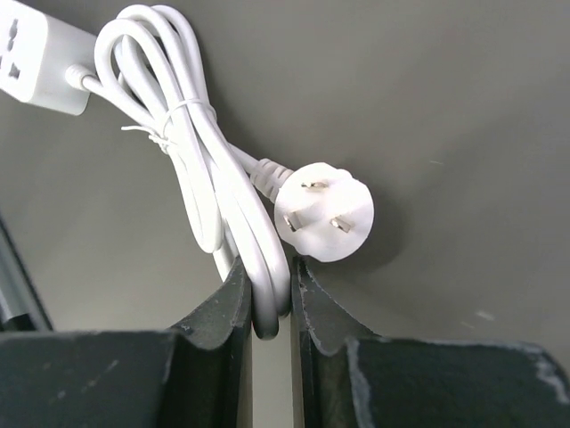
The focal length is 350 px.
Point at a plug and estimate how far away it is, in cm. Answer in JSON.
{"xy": [323, 211], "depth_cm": 12.2}
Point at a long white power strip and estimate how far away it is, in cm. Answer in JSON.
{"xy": [50, 69], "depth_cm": 18.7}
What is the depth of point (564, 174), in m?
0.115
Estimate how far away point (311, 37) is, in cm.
15.1
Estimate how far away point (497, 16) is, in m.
0.122
